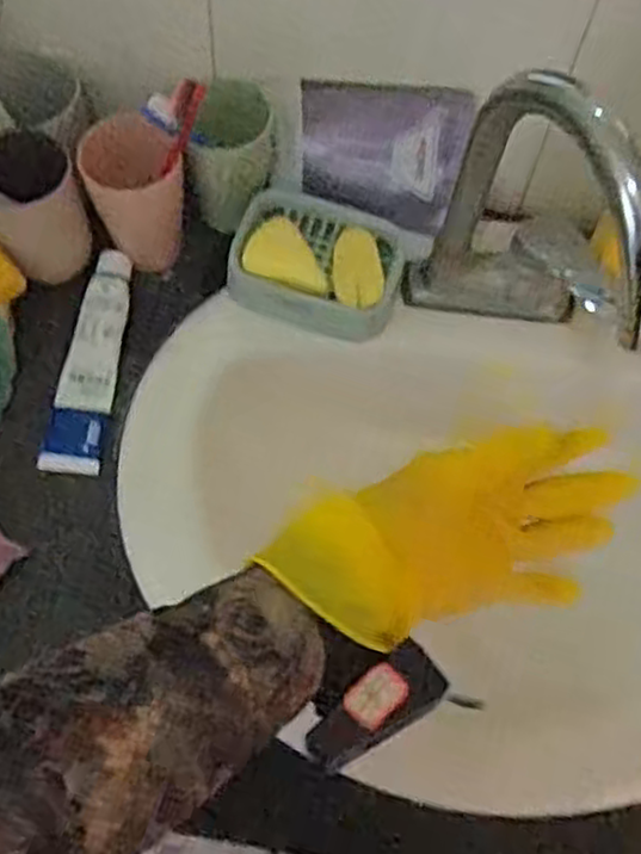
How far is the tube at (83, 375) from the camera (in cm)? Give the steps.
Opposite edges: (117, 250), (66, 474)
Actual size ≈ 17.0 cm
Apparent size = √((117 - 66)² + (474 - 250)²) = 230 px
Focal length ≈ 860 px
Depth = focal length × actual size / apparent size = 860 × 17.0 / 230 = 63.6 cm
